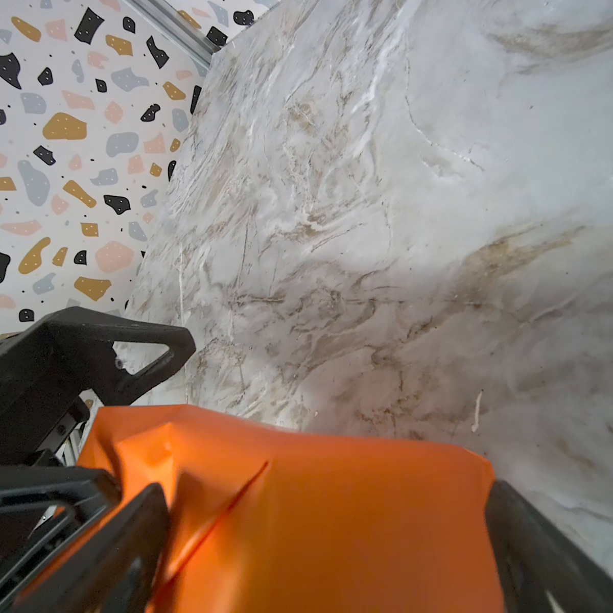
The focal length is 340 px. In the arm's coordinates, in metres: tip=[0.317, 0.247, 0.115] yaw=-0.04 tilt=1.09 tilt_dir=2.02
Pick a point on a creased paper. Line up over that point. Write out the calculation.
Creased paper: pixel (323, 529)
Going straight down, the gripper lands at: (329, 500)
Gap right in the image ≈ 0.005 m
Gap up in the image ≈ -0.006 m
Image right, in the arm's axes = (cos(yaw), sin(yaw)) = (cos(-0.04), sin(-0.04)) = (0.999, -0.040)
Image up, in the arm's axes = (-sin(yaw), cos(yaw)) = (0.040, 0.999)
Move = gap right × image right + gap up × image up = 0.005 × (0.999, -0.040) + (-0.006) × (0.040, 0.999) = (0.005, -0.006) m
Target = tip + move = (0.317, 0.247) + (0.005, -0.006) = (0.322, 0.241) m
Length of the move = √(0.005² + (-0.006)²) = 0.008 m
Lined up before the move (within 0.02 m)? 0.008 < 0.02, so yes
